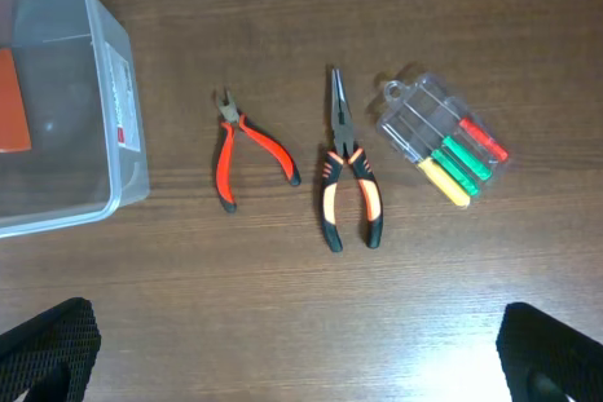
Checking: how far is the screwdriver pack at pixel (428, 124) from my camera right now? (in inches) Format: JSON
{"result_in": 15.5}
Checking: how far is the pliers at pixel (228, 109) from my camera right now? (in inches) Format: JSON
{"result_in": 15.4}
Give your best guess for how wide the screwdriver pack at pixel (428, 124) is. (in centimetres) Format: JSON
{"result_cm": 7.5}
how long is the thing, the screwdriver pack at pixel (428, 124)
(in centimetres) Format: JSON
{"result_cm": 13.5}
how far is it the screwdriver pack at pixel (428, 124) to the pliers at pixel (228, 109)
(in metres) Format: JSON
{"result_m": 0.188}
